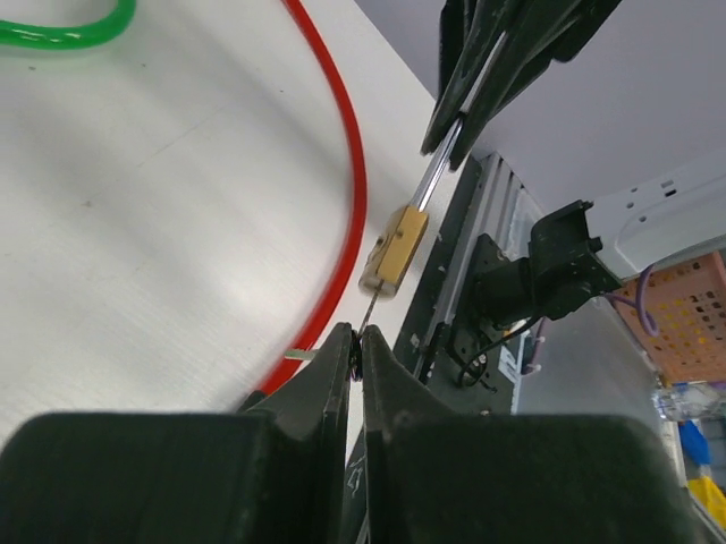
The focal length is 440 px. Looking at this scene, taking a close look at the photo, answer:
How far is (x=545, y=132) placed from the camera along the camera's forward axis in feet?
2.19

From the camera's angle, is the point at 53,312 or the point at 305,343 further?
the point at 305,343

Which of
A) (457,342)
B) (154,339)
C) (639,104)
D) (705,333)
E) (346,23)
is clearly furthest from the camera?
(705,333)

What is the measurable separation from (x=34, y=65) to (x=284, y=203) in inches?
7.12

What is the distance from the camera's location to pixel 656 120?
0.61 meters

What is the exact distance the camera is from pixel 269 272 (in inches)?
12.96

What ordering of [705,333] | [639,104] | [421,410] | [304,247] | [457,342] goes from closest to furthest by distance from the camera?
[421,410]
[304,247]
[457,342]
[639,104]
[705,333]

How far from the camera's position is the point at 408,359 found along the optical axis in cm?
42.1

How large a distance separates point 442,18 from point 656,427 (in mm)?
787

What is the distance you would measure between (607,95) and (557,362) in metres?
0.38

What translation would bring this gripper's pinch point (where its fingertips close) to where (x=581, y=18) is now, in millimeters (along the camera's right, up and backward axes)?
(89, 121, -22)

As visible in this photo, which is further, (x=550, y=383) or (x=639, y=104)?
(x=639, y=104)

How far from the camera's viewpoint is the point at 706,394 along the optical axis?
2.455ft

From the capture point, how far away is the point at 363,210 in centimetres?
41.9

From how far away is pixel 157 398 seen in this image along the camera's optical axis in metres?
0.25

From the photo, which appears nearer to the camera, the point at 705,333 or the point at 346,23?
the point at 346,23

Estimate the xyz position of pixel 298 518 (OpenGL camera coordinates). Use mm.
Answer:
(-8, -29, -53)

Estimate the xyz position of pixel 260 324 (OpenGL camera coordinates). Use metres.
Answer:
(-0.074, -0.032, -0.308)

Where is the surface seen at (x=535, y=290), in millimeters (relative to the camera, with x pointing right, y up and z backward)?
(166, -12, -430)

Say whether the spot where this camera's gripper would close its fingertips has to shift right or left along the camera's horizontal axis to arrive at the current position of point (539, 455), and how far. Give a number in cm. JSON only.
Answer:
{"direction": "right", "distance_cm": 1.7}

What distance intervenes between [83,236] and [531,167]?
2.134 ft

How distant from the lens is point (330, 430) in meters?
0.07

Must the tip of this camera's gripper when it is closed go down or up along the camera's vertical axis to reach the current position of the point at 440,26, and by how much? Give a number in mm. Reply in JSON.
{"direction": "up", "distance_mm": 125}

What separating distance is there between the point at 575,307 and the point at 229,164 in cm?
33.4

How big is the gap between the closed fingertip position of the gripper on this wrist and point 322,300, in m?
0.20

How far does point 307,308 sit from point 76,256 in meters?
0.16

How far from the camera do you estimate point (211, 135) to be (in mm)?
340
